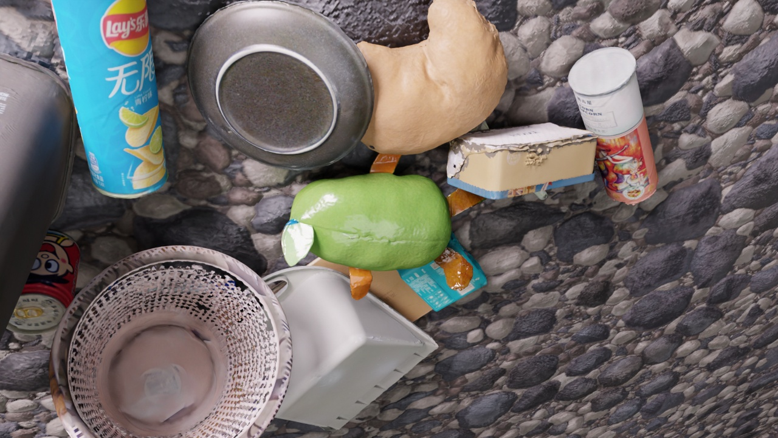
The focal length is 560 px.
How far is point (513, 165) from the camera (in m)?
0.605
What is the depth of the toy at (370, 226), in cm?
66.4
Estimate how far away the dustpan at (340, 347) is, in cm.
78.6
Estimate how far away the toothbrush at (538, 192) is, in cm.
70.9
